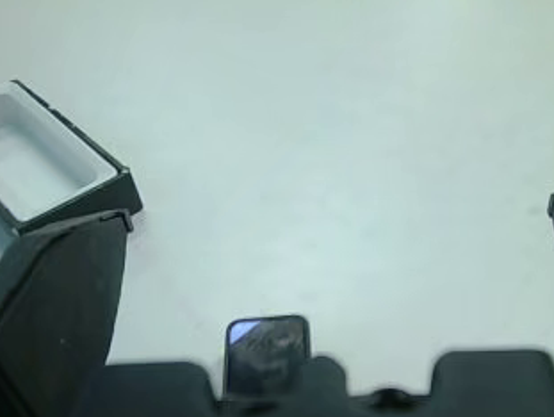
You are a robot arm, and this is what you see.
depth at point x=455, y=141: 26.0 cm.
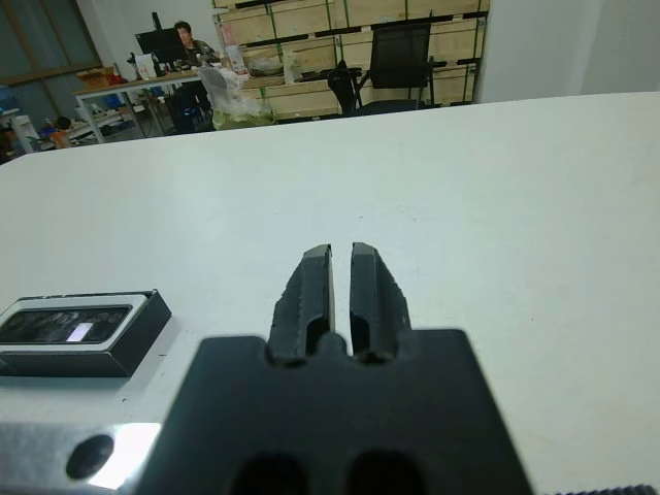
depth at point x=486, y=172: 32.8 cm.
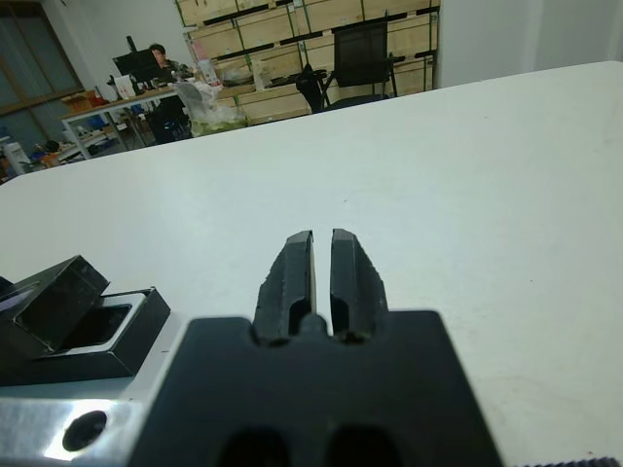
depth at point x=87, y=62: 361.7 cm.
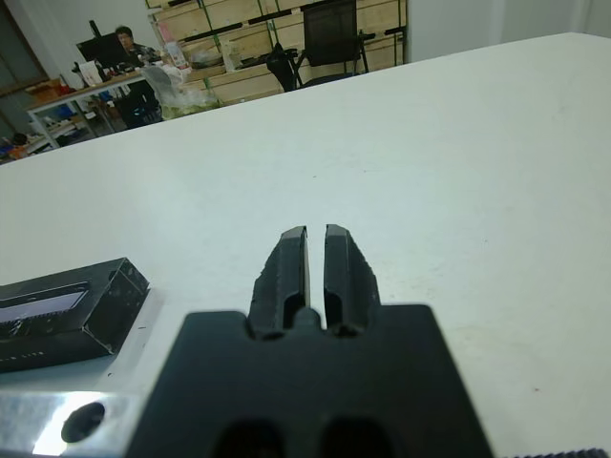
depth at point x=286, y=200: 25.2 cm.
